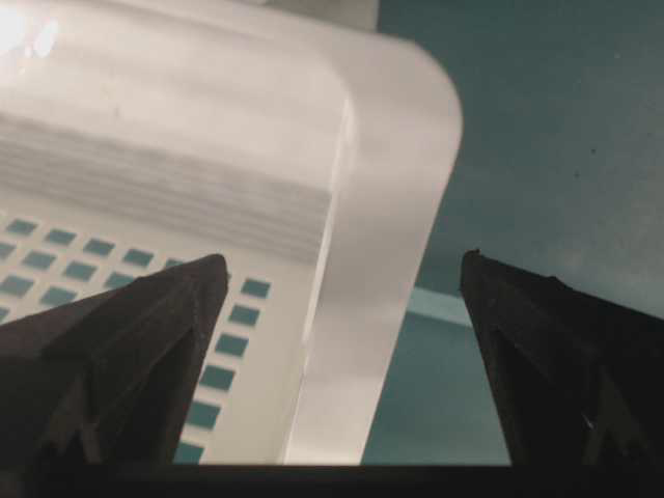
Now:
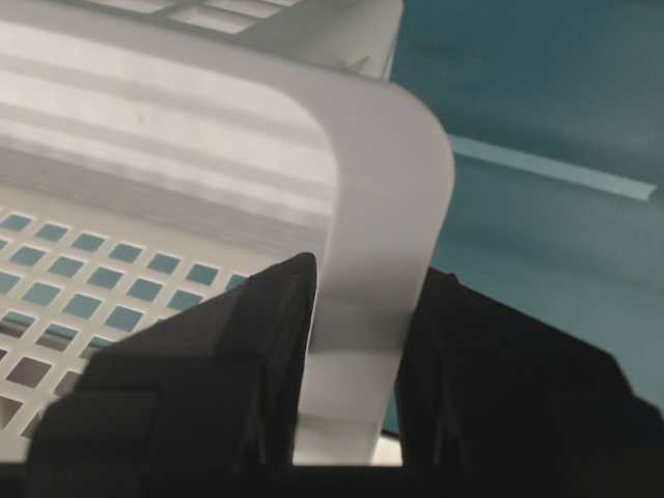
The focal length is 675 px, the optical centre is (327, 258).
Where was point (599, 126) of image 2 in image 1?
[632, 272]
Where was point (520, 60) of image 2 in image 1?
[495, 167]
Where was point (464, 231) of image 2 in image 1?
[404, 420]
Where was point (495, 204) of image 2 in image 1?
[454, 384]
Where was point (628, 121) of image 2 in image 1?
out of view
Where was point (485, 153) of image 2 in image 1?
[435, 310]
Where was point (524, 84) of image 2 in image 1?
[502, 206]
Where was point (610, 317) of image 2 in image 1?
out of view
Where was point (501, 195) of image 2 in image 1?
[464, 371]
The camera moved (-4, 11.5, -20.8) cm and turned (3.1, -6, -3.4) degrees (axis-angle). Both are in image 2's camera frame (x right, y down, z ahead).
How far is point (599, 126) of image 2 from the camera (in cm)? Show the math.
Same point in image 1: (632, 272)
Lens distortion: small
With the camera's turn undone = (632, 272) rotated by (-3.1, 6, 3.4) degrees = (720, 332)
Shift in y = 332 - 126 = 206 px
Pixels from centre = 332 - 258 = 74 px
Depth = (focal length · move down - pixels from centre · move ahead) / shift = (675 · 11.5 - 74 · (-20.8)) / 206 = (7762.5 - (-1539.2)) / 206 = 9301.7 / 206 = 45.2 cm
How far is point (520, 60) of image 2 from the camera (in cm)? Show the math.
Same point in image 1: (495, 167)
Lens distortion: small
With the camera's turn undone = (495, 167) rotated by (-3.1, 6, 3.4) degrees = (575, 214)
Shift in y = 214 - 60 = 154 px
Pixels from centre = 214 - 258 = -44 px
Depth = (focal length · move down - pixels from centre · move ahead) / shift = (675 · 11.5 - (-44) · (-20.8)) / 154 = (7762.5 - 915.2) / 154 = 6847.3 / 154 = 44.5 cm
